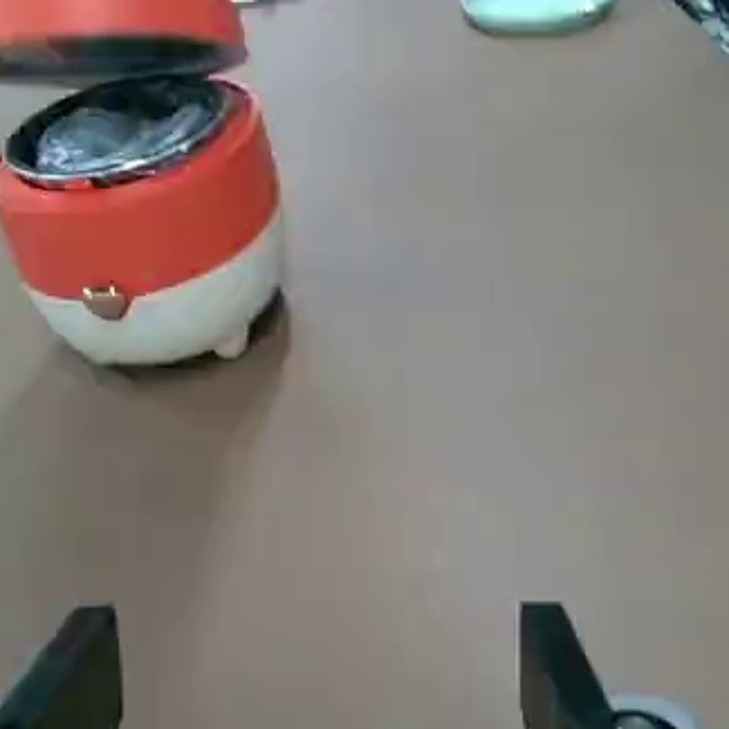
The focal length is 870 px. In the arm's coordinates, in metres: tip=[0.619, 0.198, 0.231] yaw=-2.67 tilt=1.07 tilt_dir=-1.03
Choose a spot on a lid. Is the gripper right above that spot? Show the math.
Lid: pixel (137, 21)
Where the gripper would land: below the picture
Gap right in the picture ≈ -0.118 m
Gap up in the picture ≈ 0.376 m
Picture right, in the arm's axes = (cos(yaw), sin(yaw)) = (cos(-2.67), sin(-2.67)) = (-0.891, -0.454)
Picture up, in the arm's axes = (-sin(yaw), cos(yaw)) = (0.454, -0.891)
Move = gap right × picture right + gap up × picture up = -0.118 × (-0.891, -0.454) + 0.376 × (0.454, -0.891) = (0.276, -0.281) m
New position = tip + move = (0.619, 0.198) + (0.276, -0.281) = (0.895, -0.083) m
Length of the move = √(0.276² + (-0.281)²) = 0.394 m
Lined up (within 0.02 m)? 0.394 ≥ 0.02, so no
